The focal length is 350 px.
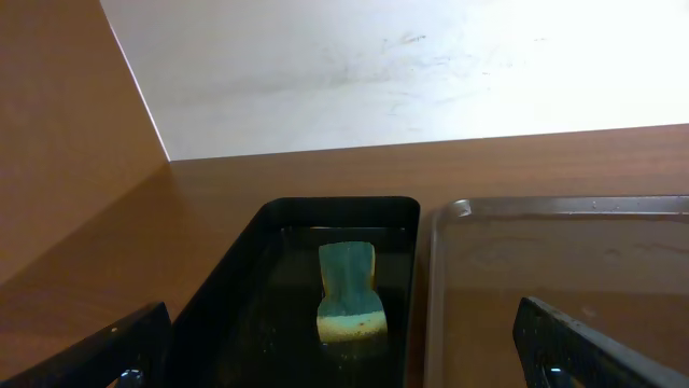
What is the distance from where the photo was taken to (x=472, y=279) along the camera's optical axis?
1.057ft

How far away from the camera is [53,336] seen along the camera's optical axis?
0.348 metres

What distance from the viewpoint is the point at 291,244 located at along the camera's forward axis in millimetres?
415

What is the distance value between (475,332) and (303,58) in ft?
1.601

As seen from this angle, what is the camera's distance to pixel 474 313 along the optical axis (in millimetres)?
291

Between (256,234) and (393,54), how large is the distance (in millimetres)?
356

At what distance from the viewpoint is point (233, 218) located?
0.494m

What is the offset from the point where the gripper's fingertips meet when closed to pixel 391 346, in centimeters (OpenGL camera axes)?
(3.7, -8.7, -18.3)

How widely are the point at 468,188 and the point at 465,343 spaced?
0.791ft

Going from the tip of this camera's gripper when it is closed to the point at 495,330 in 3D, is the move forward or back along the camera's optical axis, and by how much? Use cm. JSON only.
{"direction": "forward", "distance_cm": 17.8}

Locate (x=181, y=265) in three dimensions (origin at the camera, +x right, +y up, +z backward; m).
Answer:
(-0.197, -0.085, -0.418)

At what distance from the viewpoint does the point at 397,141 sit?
62.5 cm

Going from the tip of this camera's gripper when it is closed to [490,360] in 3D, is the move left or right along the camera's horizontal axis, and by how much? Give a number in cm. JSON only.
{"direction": "right", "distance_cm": 10.7}

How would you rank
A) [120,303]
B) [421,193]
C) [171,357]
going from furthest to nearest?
1. [421,193]
2. [120,303]
3. [171,357]

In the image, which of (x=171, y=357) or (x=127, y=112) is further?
(x=127, y=112)

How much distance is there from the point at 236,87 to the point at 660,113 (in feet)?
2.246

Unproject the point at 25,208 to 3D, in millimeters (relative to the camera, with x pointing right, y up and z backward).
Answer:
(-440, -19, -475)

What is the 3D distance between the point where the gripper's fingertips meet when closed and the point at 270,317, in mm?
251

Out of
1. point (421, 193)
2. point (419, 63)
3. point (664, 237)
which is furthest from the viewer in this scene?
point (419, 63)

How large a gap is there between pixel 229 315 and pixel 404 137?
417 mm

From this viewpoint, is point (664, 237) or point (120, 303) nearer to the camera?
point (664, 237)

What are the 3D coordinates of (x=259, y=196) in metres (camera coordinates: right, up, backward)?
(-0.132, -0.003, -0.536)

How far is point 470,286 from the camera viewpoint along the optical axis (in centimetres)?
31.6

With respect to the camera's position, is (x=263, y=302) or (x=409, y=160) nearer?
(x=263, y=302)

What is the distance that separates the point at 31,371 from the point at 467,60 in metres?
0.583

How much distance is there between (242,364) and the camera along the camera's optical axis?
11.22 inches

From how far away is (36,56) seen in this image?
495mm
